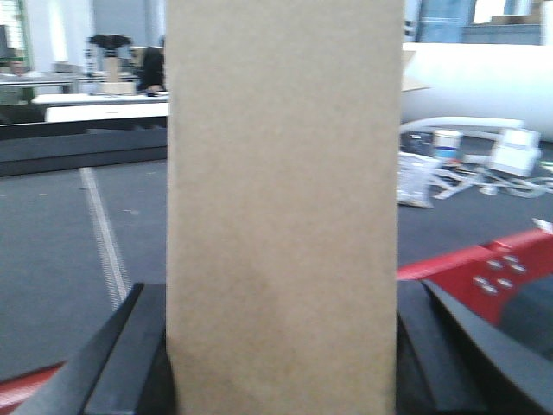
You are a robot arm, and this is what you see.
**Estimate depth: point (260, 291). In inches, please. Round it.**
Roughly 4 inches.

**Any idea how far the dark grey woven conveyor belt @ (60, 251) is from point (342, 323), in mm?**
Roughly 784 millimetres.

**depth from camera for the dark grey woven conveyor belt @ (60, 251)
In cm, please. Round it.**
Roughly 76 centimetres.

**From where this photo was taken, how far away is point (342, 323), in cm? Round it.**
Roughly 9 centimetres.

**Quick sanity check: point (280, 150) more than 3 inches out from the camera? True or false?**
True.

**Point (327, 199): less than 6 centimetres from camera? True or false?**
False.

